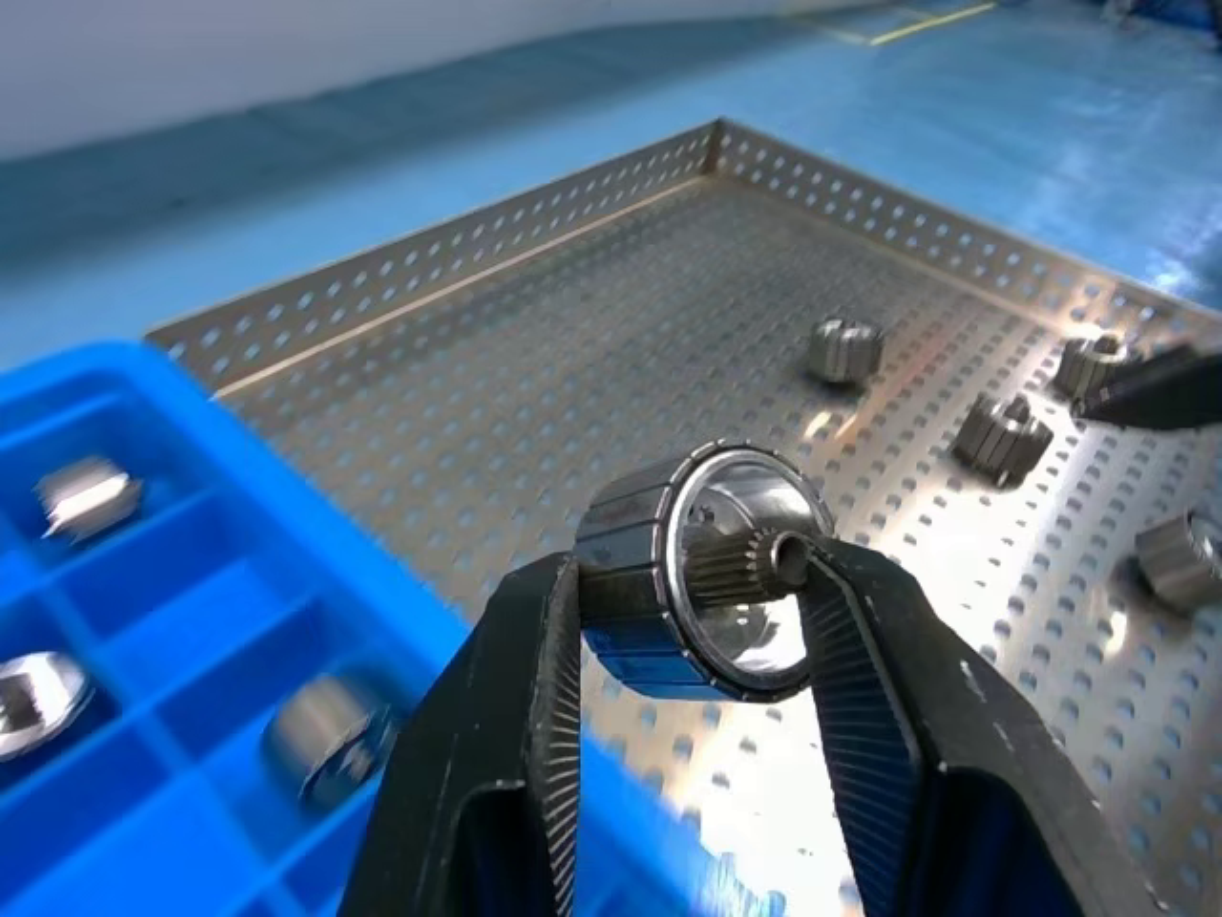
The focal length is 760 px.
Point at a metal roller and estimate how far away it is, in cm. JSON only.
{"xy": [1003, 440], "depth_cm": 31.6}
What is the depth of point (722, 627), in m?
0.100
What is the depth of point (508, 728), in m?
0.066
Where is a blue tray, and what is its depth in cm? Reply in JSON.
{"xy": [172, 644], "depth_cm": 21.9}
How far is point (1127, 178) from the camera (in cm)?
62.3
